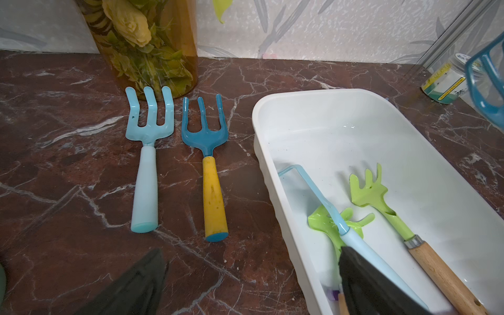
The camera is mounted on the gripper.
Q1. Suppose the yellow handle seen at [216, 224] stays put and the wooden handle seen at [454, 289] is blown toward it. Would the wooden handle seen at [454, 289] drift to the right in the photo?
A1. no

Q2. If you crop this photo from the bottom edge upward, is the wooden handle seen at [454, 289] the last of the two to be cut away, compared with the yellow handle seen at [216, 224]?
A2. no

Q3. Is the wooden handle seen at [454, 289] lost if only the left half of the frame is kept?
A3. yes

